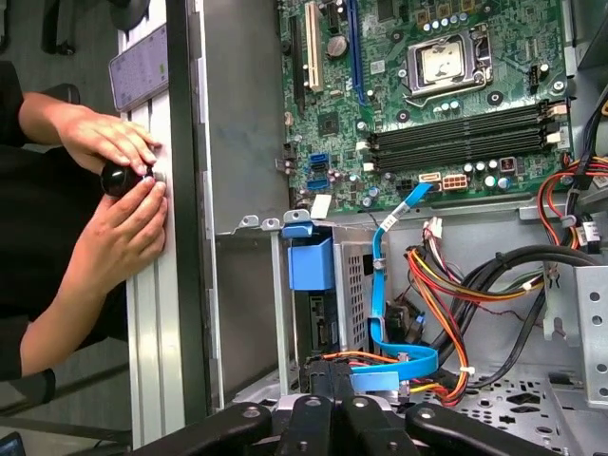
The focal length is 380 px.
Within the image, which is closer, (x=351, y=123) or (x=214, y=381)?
(x=214, y=381)

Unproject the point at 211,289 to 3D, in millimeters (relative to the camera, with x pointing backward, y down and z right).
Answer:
(-245, 37, -60)

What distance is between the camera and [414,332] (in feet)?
1.085

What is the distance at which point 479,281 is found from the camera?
27.6 centimetres

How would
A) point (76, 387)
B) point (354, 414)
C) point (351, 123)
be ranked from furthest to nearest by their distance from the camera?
point (76, 387)
point (351, 123)
point (354, 414)

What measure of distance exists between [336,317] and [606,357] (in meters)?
0.132

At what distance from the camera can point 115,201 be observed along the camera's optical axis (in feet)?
1.529

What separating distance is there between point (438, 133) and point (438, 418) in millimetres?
268

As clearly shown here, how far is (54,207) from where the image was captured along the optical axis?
634 millimetres

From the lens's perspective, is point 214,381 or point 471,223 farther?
point 471,223

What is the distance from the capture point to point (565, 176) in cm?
28.8

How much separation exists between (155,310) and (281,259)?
327 millimetres

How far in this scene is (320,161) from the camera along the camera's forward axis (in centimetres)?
37.1

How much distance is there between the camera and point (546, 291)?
25.4cm

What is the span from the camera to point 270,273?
13.96 inches

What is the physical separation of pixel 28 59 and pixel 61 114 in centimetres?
203.1

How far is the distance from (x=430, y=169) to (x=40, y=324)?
59.4 centimetres

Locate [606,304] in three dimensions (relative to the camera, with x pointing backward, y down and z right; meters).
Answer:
(-0.160, 0.031, 0.130)

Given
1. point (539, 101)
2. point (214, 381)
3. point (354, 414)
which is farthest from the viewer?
point (539, 101)

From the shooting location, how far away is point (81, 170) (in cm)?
69.5

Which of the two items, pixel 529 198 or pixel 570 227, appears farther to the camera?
pixel 529 198

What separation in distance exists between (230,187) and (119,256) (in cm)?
25.1

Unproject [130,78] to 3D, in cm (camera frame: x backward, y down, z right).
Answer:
(-50.7, -21.0, -23.6)
